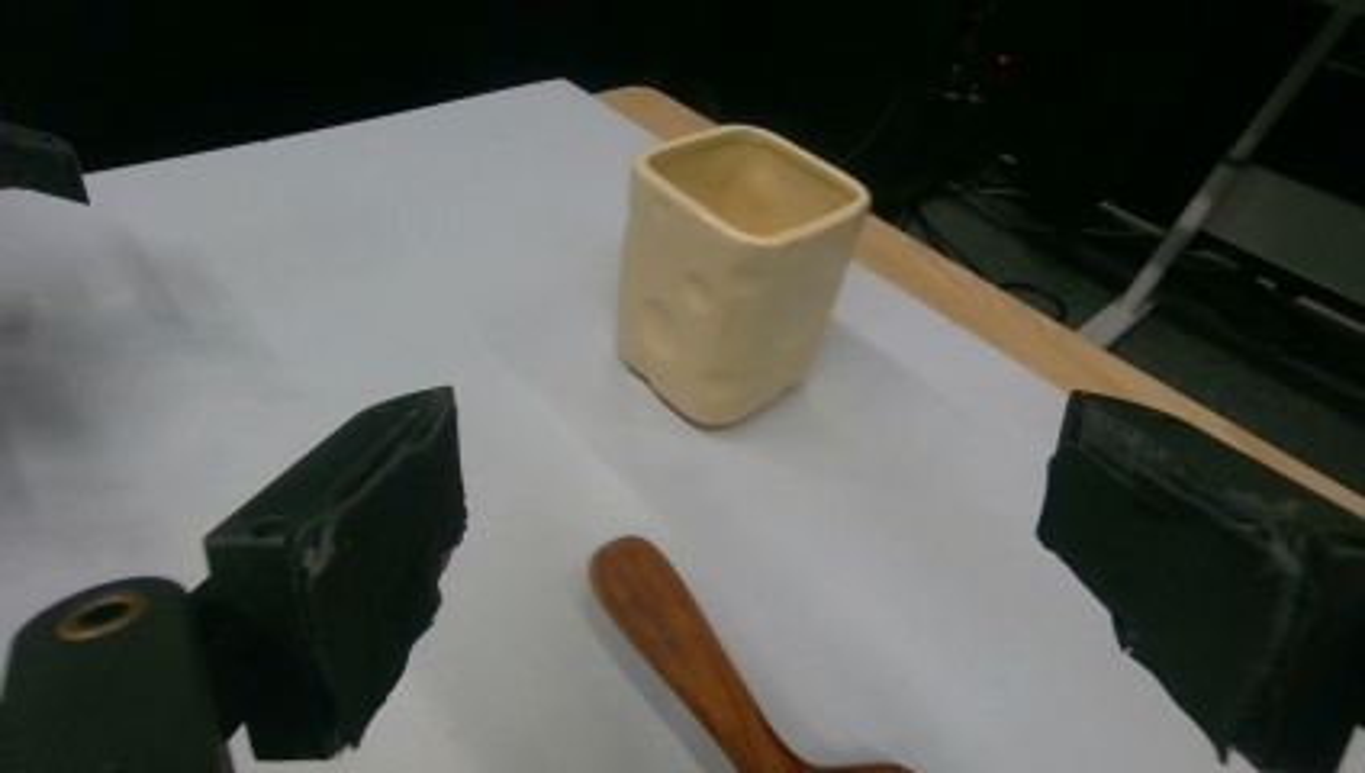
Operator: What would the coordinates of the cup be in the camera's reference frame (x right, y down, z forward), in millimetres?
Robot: 31, -85, 342
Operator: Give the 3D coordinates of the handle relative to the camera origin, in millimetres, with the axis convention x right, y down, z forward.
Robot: -13, 78, 252
